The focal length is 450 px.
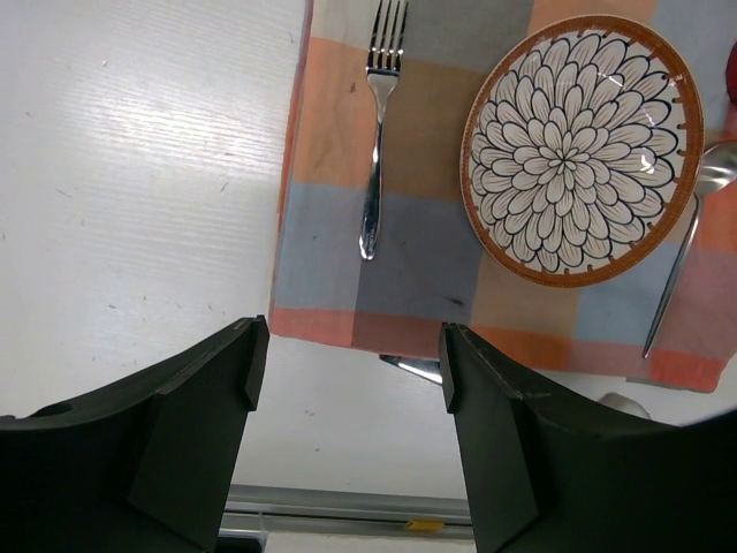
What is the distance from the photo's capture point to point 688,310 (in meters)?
0.435

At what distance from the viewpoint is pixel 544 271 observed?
380 mm

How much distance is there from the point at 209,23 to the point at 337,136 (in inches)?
4.68

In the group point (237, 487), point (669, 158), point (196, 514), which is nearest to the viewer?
point (196, 514)

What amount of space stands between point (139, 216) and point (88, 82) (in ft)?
0.322

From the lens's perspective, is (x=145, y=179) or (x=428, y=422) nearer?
(x=145, y=179)

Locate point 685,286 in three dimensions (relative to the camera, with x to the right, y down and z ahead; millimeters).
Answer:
(304, 5, 428)

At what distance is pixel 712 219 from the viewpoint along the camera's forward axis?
41.4 cm

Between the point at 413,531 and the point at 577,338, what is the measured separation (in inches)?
10.39

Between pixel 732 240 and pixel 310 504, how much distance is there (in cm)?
47.8

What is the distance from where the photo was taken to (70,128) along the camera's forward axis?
323 millimetres

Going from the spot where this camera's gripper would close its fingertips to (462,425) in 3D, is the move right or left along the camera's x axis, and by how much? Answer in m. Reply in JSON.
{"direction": "right", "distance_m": 0.032}

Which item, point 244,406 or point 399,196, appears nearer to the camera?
point 244,406

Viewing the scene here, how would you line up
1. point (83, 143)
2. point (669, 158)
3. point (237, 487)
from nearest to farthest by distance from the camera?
point (83, 143) < point (669, 158) < point (237, 487)

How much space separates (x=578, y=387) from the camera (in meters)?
0.453

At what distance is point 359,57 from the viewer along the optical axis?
13.17 inches

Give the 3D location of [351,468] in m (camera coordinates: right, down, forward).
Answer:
(-0.016, 0.183, 0.440)

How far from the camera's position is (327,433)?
425mm

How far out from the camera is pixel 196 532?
100 mm

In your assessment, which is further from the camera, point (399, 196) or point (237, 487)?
point (237, 487)

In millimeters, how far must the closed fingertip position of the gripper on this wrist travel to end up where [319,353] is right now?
258

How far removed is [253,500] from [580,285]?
1.183 feet

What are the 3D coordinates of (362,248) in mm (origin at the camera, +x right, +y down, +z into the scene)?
(-5, -27, 375)

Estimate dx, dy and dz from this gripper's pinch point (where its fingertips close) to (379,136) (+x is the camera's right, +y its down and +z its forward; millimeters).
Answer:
(15, -129, 202)

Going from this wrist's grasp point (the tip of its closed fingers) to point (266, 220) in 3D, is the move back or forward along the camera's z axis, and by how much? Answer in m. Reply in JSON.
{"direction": "forward", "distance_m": 0.213}

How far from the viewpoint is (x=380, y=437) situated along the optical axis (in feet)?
1.426

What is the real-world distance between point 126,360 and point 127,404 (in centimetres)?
34.2
